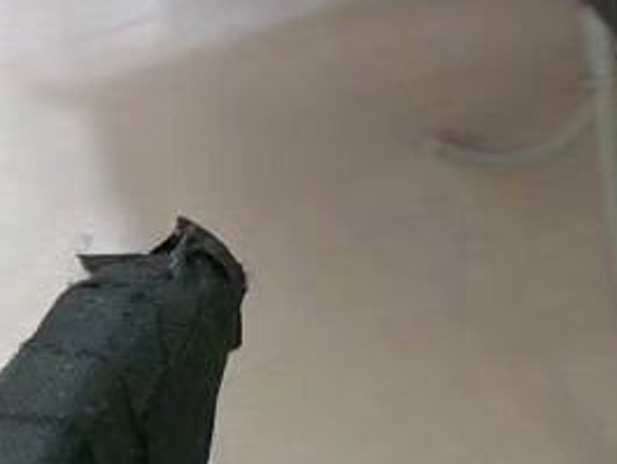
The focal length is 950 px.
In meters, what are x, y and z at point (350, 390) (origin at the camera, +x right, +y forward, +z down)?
(0.040, 0.861, 0.143)

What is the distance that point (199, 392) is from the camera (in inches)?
3.57

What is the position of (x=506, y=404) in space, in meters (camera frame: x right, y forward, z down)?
(0.176, 0.832, 0.155)

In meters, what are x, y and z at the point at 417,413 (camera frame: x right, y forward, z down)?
(0.098, 0.842, 0.162)

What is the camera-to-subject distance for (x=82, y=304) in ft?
0.28

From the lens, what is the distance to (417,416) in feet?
2.76

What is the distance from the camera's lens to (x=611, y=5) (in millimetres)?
167

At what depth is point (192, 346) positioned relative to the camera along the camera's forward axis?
87mm

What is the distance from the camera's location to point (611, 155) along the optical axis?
635mm

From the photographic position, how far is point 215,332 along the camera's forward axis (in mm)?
96

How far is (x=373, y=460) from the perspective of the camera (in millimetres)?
833

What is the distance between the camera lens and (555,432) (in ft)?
2.67
